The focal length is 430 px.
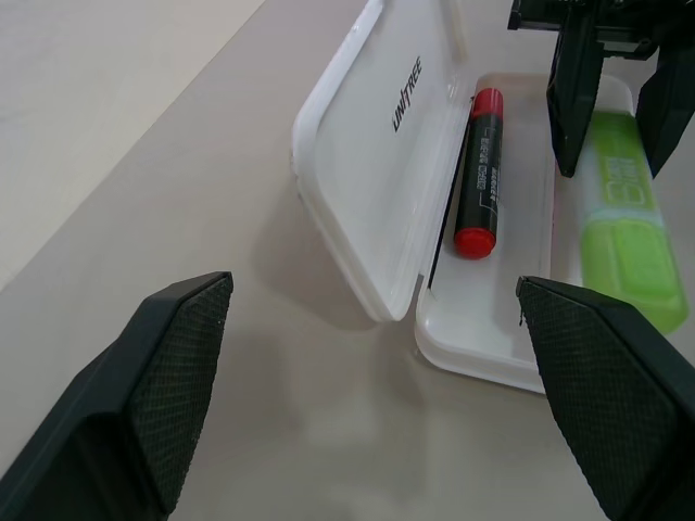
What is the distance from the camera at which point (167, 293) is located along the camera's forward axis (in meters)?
0.079

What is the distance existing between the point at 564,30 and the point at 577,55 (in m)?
0.019

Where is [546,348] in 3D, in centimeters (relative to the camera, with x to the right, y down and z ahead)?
(4.2, 1.8, 8.9)

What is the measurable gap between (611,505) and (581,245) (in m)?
0.104

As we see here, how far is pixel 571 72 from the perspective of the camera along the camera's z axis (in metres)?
0.164

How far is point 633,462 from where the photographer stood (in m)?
0.063

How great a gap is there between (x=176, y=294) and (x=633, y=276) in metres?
0.131

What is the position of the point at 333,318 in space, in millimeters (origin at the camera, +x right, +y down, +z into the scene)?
(-6, 24, 180)

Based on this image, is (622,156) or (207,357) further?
(622,156)

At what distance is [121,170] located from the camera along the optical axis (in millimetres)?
277

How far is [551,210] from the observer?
19.4 centimetres

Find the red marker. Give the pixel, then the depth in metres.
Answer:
[478, 174], 0.184 metres

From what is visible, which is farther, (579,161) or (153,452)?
(579,161)

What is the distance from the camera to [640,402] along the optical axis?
62 mm

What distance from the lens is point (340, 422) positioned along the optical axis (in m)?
0.154

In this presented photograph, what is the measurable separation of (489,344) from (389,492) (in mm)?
63

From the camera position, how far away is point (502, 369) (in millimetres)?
146

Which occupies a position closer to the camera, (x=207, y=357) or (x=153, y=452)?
(x=153, y=452)
